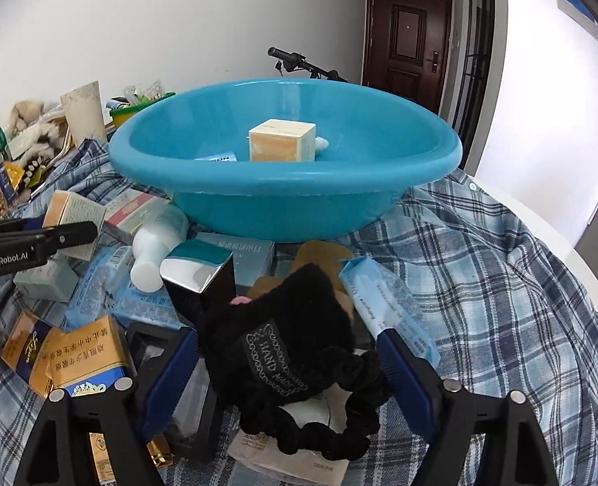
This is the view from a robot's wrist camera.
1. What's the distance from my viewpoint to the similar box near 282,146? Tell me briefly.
Looks like 10 inches.
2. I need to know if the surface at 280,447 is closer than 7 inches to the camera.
yes
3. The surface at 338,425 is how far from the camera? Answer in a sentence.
I'd say 4 inches.
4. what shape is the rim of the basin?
round, like a circle
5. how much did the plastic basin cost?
i can't tell its price from the photo.
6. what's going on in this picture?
a robot gripper is reaching over a table with a plaid cloth, where boxes, packets and a fuzzy black item lie in front of a big blue basin.
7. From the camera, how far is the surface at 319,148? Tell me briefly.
Roughly 13 inches.
